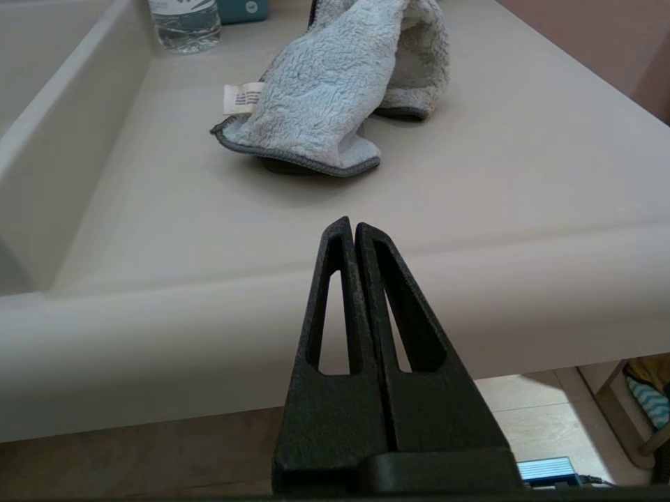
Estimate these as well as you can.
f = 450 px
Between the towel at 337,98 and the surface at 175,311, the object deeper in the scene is the towel at 337,98.
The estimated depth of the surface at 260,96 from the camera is 261 mm.
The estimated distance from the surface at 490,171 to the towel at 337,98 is 103 mm.
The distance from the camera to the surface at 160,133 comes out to 327 mm.
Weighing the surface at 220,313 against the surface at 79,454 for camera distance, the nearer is the surface at 220,313.
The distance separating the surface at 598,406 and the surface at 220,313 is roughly 1049 mm.
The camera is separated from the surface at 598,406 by 987 mm.
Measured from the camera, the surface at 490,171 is 276 mm away.
